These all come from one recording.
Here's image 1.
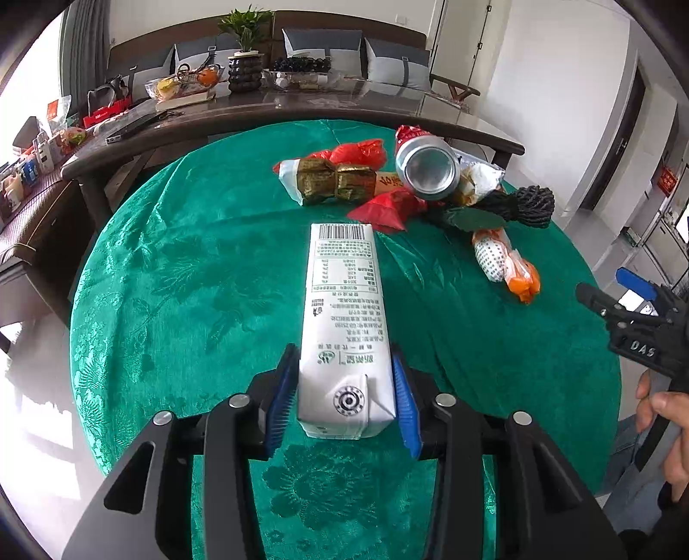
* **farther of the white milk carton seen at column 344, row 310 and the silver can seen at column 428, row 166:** silver can
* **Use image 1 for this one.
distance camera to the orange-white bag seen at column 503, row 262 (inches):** 8
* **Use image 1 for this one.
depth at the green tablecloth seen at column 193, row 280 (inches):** 7
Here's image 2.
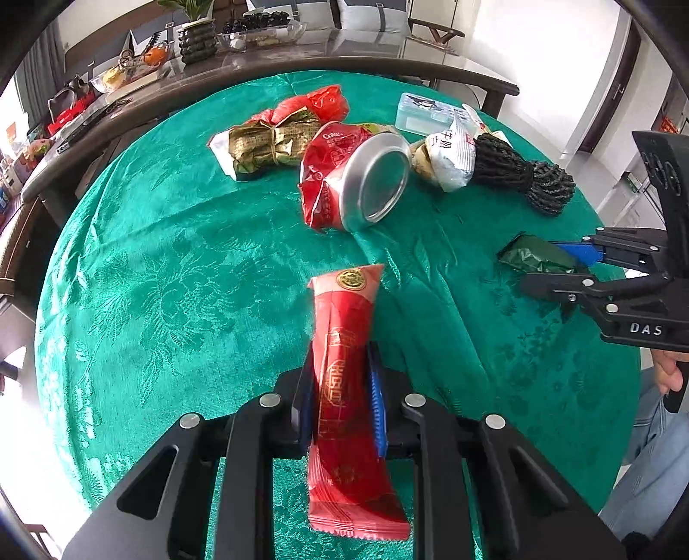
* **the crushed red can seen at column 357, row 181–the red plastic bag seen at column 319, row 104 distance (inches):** 5
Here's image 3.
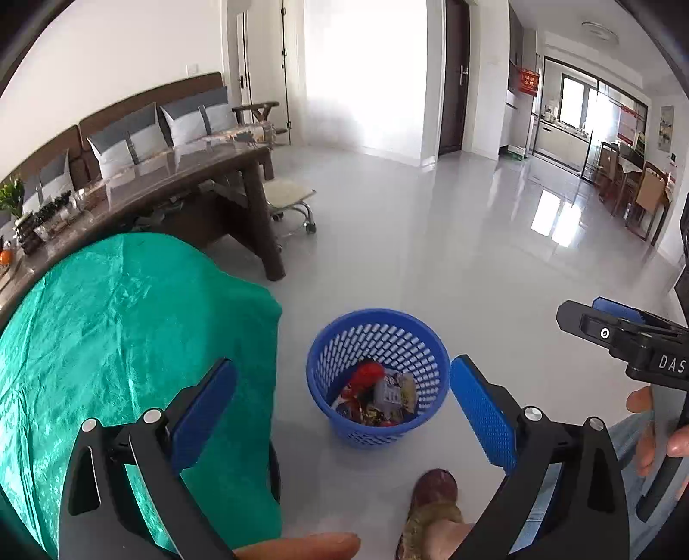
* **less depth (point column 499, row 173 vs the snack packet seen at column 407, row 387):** snack packet seen at column 407, row 387
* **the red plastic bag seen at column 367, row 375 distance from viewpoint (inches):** 23
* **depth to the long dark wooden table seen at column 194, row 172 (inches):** 22
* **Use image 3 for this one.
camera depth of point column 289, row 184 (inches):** 45
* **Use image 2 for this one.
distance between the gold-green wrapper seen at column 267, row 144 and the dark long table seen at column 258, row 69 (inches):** 12
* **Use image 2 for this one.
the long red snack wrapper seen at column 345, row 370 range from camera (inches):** 4
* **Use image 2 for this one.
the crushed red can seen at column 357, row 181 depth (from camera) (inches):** 5
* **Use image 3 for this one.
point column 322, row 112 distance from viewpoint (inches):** 91
